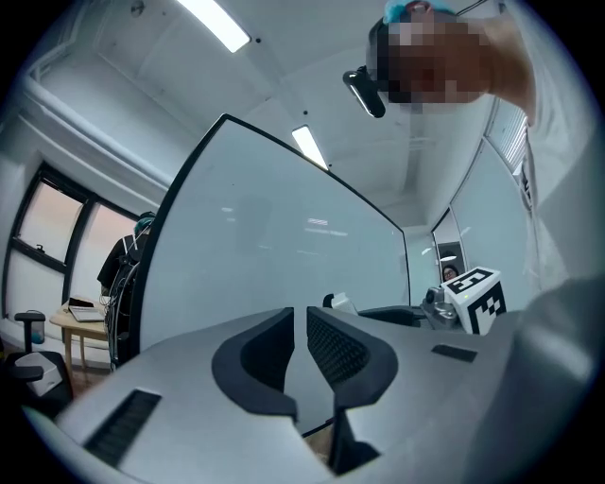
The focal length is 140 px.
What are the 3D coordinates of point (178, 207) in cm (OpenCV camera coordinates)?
(-23.0, -6.2, 21.5)

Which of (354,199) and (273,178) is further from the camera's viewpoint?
(354,199)

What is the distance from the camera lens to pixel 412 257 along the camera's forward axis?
7.277 ft

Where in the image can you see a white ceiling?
(311, 67)

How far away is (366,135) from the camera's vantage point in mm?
1715

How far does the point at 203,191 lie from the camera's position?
0.249 meters

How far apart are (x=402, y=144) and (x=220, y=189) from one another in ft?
8.568

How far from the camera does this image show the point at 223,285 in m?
0.238

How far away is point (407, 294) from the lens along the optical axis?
760 millimetres

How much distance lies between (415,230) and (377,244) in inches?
99.12

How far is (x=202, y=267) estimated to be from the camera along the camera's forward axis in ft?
0.734

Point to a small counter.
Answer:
[73,321]

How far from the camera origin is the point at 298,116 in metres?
1.564

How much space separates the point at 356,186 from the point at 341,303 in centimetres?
305.3

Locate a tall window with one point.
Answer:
(47, 236)

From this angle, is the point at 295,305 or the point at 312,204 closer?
the point at 295,305

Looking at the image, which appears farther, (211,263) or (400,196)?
(400,196)

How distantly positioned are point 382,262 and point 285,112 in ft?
6.575

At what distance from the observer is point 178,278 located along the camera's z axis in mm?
195

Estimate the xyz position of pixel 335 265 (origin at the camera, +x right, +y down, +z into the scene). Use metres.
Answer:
(0.100, 0.074, 0.419)
